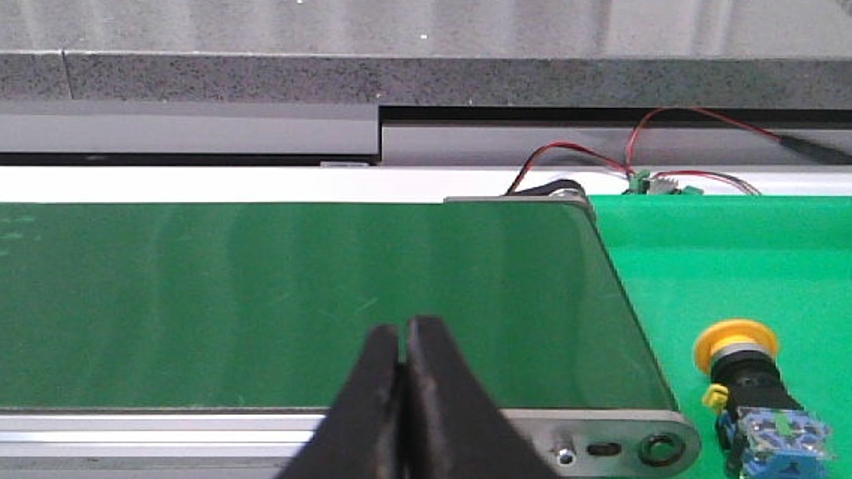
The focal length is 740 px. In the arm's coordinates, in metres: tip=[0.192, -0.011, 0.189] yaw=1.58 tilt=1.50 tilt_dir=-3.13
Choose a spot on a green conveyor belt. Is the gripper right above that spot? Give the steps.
Green conveyor belt: pixel (255, 300)
Going straight down, the gripper lands: below the picture
Offset right in the picture ~ -0.066 m
Offset up in the picture ~ 0.173 m
Picture right, in the arm's axes = (cos(yaw), sin(yaw)) = (cos(1.58), sin(1.58)) = (-0.009, 1.000)
Picture up, in the arm's axes = (-sin(yaw), cos(yaw)) = (-1.000, -0.009)
Move = offset right * picture right + offset up * picture up = -0.066 * (-0.009, 1.000) + 0.173 * (-1.000, -0.009) = (-0.172, -0.068) m
New position = tip + move = (0.192, -0.011) + (-0.172, -0.068) = (0.020, -0.079) m
Distance to move = sqrt((-0.172)**2 + (-0.068)**2) = 0.185 m
Lined up (within 0.02 m)? 0.185 >= 0.02, so no
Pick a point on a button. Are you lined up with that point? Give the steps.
Button: pixel (761, 410)
Going straight down, the gripper lands: below the picture
Offset right in the picture ~ 0.145 m
Offset up in the picture ~ 0.150 m
Picture right, in the arm's axes = (cos(yaw), sin(yaw)) = (cos(1.58), sin(1.58)) = (-0.009, 1.000)
Picture up, in the arm's axes = (-sin(yaw), cos(yaw)) = (-1.000, -0.009)
Move = offset right * picture right + offset up * picture up = 0.145 * (-0.009, 1.000) + 0.150 * (-1.000, -0.009) = (-0.151, 0.144) m
New position = tip + move = (0.192, -0.011) + (-0.151, 0.144) = (0.041, 0.133) m
Distance to move = sqrt((-0.151)**2 + 0.144**2) = 0.209 m
Lined up (within 0.02 m)? 0.209 >= 0.02, so no
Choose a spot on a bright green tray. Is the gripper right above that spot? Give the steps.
Bright green tray: pixel (764, 247)
Going straight down, the gripper lands: below the picture
Offset right in the picture ~ 0.224 m
Offset up in the picture ~ 0.319 m
Picture right, in the arm's axes = (cos(yaw), sin(yaw)) = (cos(1.58), sin(1.58)) = (-0.009, 1.000)
Picture up, in the arm's axes = (-sin(yaw), cos(yaw)) = (-1.000, -0.009)
Move = offset right * picture right + offset up * picture up = 0.224 * (-0.009, 1.000) + 0.319 * (-1.000, -0.009) = (-0.321, 0.221) m
New position = tip + move = (0.192, -0.011) + (-0.321, 0.221) = (-0.129, 0.210) m
Distance to move = sqrt((-0.321)**2 + 0.221**2) = 0.390 m
Lined up (within 0.02 m)? 0.390 >= 0.02, so no
